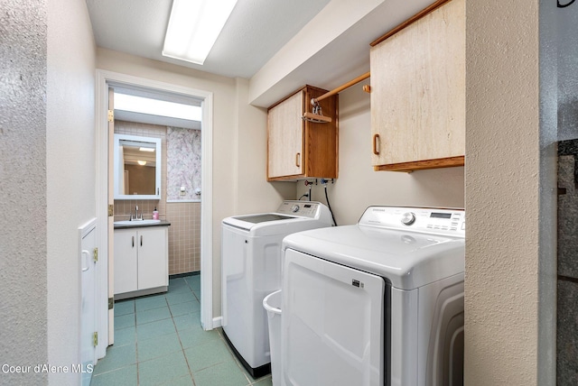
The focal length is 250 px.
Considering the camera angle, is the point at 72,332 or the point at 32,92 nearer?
the point at 32,92

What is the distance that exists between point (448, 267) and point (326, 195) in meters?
1.43

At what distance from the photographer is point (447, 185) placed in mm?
1392

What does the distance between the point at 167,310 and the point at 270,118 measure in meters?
2.24

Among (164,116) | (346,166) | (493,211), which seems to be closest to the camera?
(493,211)

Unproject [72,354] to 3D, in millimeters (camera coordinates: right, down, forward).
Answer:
(-906, 679, 1051)

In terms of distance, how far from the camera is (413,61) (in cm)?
119

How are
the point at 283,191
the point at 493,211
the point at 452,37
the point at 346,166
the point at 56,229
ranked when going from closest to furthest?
the point at 493,211
the point at 56,229
the point at 452,37
the point at 346,166
the point at 283,191

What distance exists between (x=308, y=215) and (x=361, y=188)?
1.56ft

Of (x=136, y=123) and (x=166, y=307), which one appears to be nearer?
(x=166, y=307)

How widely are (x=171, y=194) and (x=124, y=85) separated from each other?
180 centimetres

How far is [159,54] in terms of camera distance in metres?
1.99

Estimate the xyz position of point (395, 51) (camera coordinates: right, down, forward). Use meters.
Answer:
(0.54, -0.72, 1.27)

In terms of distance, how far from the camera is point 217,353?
75.5 inches

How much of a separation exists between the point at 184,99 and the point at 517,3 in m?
2.27

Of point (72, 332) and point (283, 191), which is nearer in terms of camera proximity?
point (72, 332)

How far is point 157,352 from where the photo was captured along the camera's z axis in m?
1.92

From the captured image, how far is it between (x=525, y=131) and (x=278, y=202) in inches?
84.8

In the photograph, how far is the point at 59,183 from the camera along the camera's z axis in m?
0.89

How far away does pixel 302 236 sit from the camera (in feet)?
3.82

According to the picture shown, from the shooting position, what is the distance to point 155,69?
2082 millimetres

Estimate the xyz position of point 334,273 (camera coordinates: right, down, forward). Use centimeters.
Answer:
(17, 29, 91)

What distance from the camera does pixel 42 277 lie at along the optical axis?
0.66 m
